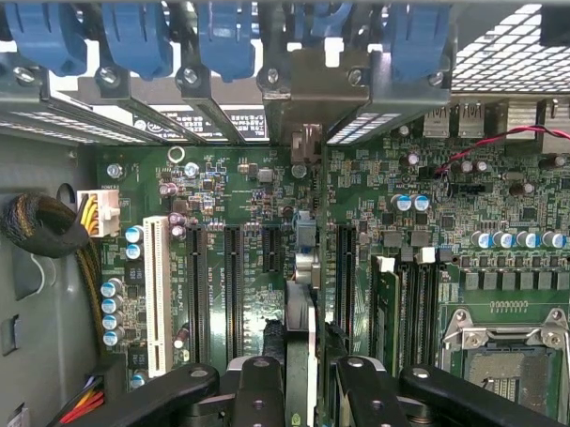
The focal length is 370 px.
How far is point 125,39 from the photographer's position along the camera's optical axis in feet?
0.25

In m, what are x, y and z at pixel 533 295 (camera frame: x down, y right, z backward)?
(0.047, 0.143, -0.210)

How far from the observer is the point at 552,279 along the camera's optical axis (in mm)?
206

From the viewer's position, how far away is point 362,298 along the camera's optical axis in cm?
20.8

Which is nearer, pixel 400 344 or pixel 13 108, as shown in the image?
pixel 13 108

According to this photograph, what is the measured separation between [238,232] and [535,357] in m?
0.19

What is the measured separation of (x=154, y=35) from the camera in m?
0.08

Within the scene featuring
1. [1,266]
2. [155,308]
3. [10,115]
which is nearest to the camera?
[10,115]

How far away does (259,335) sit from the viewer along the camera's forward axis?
209 mm

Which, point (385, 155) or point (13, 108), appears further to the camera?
point (385, 155)

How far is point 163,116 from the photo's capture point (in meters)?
0.12

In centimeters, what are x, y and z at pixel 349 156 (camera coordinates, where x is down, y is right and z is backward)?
(-3.1, 3.5, -20.2)

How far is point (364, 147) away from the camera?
7.96 inches

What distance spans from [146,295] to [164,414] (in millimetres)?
119

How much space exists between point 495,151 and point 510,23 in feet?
0.41

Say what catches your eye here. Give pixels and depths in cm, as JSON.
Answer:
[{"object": "gpu", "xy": [300, 308], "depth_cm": 13.9}]

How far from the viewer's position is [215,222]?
204mm

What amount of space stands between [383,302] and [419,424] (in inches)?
4.05
